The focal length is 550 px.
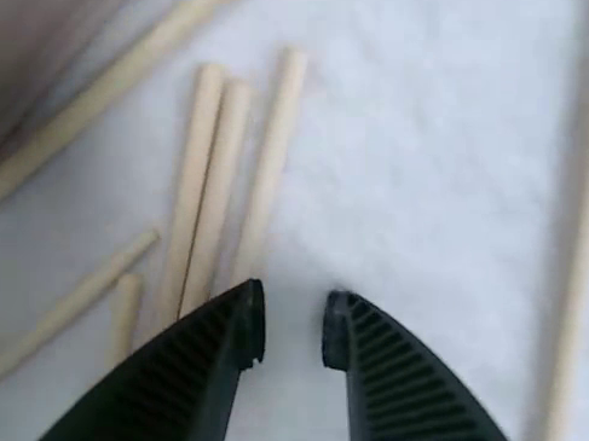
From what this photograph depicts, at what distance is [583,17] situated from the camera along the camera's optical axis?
106 mm

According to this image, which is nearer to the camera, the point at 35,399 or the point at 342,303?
the point at 342,303

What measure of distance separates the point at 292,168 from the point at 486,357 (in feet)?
0.212

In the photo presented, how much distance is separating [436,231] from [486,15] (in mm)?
46

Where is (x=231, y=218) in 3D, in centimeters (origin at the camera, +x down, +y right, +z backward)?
(-0.1, -1.6, -13.5)

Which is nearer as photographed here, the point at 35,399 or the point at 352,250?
the point at 352,250

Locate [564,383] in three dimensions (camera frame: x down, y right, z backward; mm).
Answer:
(38, 63, -129)

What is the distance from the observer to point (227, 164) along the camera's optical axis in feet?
0.420

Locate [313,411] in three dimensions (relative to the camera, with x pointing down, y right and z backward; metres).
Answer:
(0.051, 0.005, -0.147)

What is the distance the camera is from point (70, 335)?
155 millimetres

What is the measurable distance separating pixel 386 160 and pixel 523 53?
34 mm

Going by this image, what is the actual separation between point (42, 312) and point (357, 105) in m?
0.105

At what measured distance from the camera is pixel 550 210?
0.119 m

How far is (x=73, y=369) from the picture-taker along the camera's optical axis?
6.27 inches

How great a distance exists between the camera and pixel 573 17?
0.348 feet

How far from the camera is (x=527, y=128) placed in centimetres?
11.4

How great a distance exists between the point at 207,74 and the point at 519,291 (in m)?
0.085

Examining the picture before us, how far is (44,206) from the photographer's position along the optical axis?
14.3cm

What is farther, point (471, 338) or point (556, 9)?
point (471, 338)

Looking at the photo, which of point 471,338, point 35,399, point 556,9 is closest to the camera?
point 556,9

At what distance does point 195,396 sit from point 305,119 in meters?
0.063

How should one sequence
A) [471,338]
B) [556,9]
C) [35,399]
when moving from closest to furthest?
[556,9] < [471,338] < [35,399]

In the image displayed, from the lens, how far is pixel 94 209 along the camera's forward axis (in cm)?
14.0
